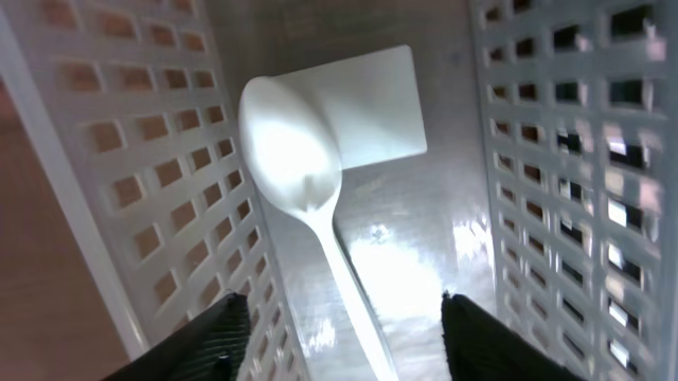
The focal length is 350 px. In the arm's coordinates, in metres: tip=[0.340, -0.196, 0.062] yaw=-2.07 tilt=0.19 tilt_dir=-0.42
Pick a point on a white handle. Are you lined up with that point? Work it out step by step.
White handle: at (361, 313)
Going straight down, the gripper lands at: (342, 224)
Offset right in the image: about 0.011 m
Offset up in the image: about -0.049 m
Image right, in the arm's axes = (cos(yaw), sin(yaw)) = (cos(-2.07), sin(-2.07)) = (-0.479, -0.878)
Image up, in the arm's axes = (-sin(yaw), cos(yaw)) = (0.878, -0.479)
Move = offset right * image right + offset up * image up = 0.011 * (-0.479, -0.878) + (-0.049) * (0.878, -0.479) = (-0.048, 0.014) m
Target = tip + move = (0.340, -0.196) + (-0.048, 0.014) = (0.292, -0.182) m
Length of the move = sqrt((-0.048)^2 + 0.014^2) = 0.050 m
Lined up (within 0.02 m)? 0.050 >= 0.02, so no
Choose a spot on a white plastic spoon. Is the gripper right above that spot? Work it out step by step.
White plastic spoon: at (290, 152)
Going straight down, the gripper lands at: (342, 224)
Offset right in the image: about -0.021 m
Offset up in the image: about 0.036 m
Image right, in the arm's axes = (cos(yaw), sin(yaw)) = (cos(-2.07), sin(-2.07)) = (-0.479, -0.878)
Image up, in the arm's axes = (-sin(yaw), cos(yaw)) = (0.878, -0.479)
Move = offset right * image right + offset up * image up = -0.021 * (-0.479, -0.878) + 0.036 * (0.878, -0.479) = (0.042, 0.001) m
Target = tip + move = (0.340, -0.196) + (0.042, 0.001) = (0.382, -0.195) m
Length of the move = sqrt(0.042^2 + 0.001^2) = 0.042 m
Lined up (within 0.02 m)? 0.042 >= 0.02, so no
